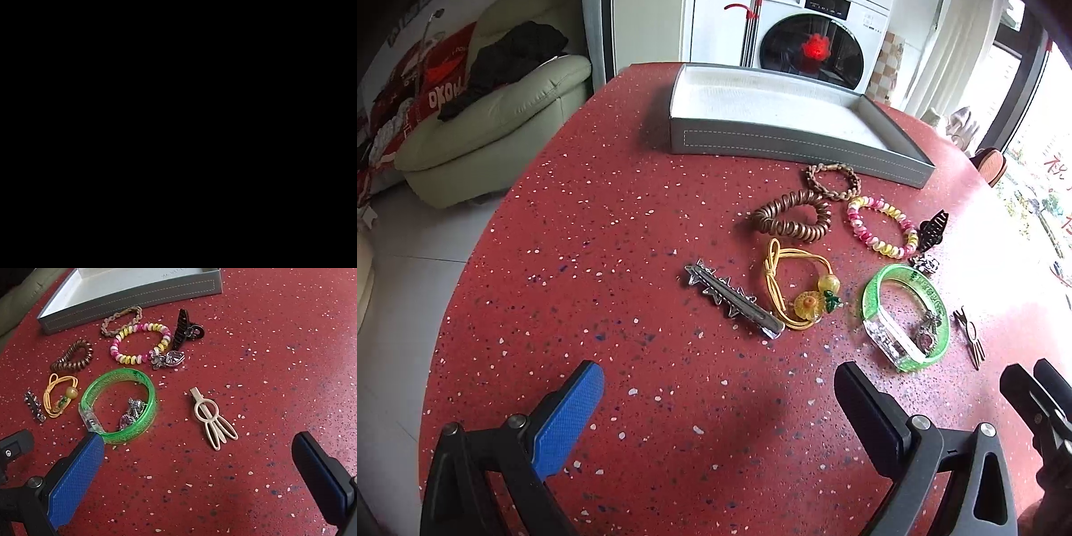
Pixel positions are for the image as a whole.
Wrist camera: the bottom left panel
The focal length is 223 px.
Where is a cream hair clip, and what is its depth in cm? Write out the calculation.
Location: (213, 417)
Opposite edges: (193, 388), (226, 442)
Size in the image = √((226 − 193)² + (442 − 388)²) = 63 px
Real size ≈ 5.2 cm
Distance = focal length × real size / size in the image = 223 × 5.2 / 63 = 18.4 cm
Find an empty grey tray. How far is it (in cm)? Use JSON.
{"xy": [130, 297], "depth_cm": 27.9}
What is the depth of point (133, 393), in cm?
20.4
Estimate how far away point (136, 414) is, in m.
0.177
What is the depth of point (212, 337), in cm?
23.8
